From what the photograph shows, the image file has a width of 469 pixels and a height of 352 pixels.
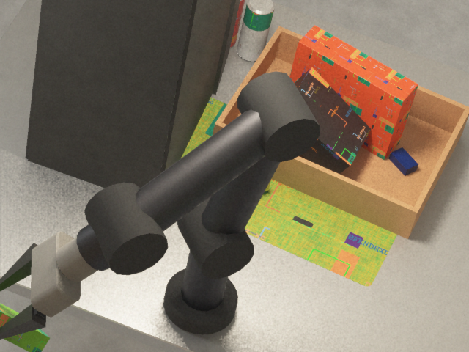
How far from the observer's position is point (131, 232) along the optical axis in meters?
2.72

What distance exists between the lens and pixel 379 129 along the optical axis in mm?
3412

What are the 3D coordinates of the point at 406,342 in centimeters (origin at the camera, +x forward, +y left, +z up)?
(318.5, -29.6, -28.7)

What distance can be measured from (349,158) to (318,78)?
166 mm

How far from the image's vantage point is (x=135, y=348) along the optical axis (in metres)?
3.93

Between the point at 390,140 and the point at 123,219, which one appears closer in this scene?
the point at 123,219

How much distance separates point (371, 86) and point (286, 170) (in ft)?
0.71

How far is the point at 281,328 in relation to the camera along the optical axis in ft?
10.38

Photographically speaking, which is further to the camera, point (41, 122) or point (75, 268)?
point (41, 122)

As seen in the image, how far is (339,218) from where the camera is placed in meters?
3.35

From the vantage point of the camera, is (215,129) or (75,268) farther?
(215,129)

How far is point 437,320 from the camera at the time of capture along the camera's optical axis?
3.23m

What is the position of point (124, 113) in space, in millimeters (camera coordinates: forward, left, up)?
(3156, 187, 107)

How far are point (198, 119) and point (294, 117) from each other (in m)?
0.67

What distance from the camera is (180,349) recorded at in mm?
3109

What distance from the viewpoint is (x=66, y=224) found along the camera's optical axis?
10.636 feet

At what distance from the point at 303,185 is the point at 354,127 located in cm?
14.8

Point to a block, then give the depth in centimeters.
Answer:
(403, 161), 343.5 centimeters
